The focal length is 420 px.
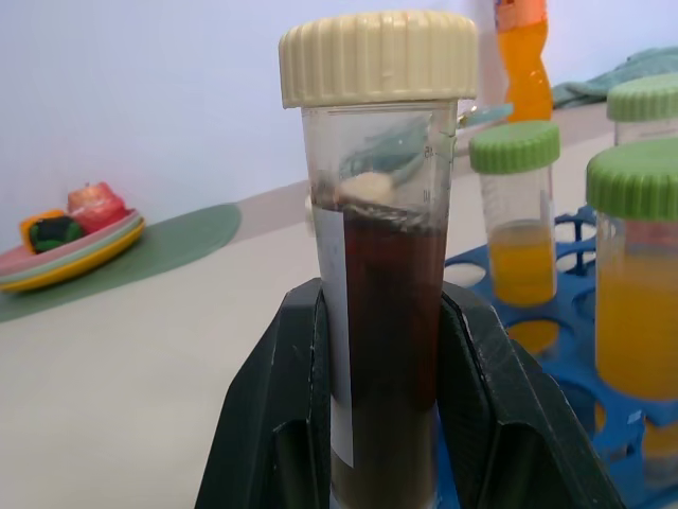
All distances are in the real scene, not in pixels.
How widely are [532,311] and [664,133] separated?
0.089 m

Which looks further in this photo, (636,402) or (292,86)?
(636,402)

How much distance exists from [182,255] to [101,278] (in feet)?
0.334

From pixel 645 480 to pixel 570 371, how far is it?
0.124 feet

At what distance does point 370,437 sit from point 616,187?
8.9 cm

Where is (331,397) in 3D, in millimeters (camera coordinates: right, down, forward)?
(-1, 28, 83)

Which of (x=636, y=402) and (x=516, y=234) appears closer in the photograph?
(x=636, y=402)

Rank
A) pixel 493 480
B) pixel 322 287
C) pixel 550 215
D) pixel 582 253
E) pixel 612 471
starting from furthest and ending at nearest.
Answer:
pixel 582 253 → pixel 550 215 → pixel 612 471 → pixel 322 287 → pixel 493 480

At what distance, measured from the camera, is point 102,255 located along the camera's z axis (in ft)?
1.626

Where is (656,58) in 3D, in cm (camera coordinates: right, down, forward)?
(44.6, -27.8, 58.0)

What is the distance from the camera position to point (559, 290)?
0.603ft

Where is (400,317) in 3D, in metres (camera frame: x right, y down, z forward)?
(0.011, 0.011, 0.074)

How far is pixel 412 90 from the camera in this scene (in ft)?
0.209

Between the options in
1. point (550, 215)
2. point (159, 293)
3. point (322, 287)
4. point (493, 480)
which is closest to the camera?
point (493, 480)

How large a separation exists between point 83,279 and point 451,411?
0.538 meters

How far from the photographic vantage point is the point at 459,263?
0.740ft

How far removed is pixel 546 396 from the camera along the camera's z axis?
0.199 ft

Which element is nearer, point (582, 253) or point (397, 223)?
point (397, 223)

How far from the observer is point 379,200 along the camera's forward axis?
6.9 centimetres

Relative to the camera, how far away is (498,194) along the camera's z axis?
6.41 inches

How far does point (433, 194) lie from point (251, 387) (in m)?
0.043

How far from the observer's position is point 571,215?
0.775 ft

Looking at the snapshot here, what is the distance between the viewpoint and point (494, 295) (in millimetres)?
191
